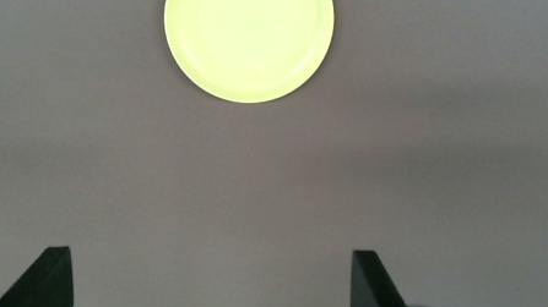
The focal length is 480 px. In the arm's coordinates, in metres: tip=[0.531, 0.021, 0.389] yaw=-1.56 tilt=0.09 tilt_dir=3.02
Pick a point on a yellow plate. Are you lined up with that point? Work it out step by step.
Yellow plate: at (249, 15)
Spot straight below the gripper: (239, 72)
Offset right in the picture ≈ 0.012 m
Offset up in the picture ≈ 0.065 m
Picture right, in the arm's axes = (cos(yaw), sin(yaw)) = (cos(-1.56), sin(-1.56)) = (0.011, -1.000)
Picture up, in the arm's axes = (-sin(yaw), cos(yaw)) = (1.000, 0.011)
Move = offset right × picture right + offset up × picture up = 0.012 × (0.011, -1.000) + 0.065 × (1.000, 0.011) = (0.065, -0.011) m
Target = tip + move = (0.531, 0.021) + (0.065, -0.011) = (0.596, 0.010) m
Distance to move = √(0.065² + (-0.011)²) = 0.066 m
Lined up (within 0.02 m)? 0.066 ≥ 0.02, so no
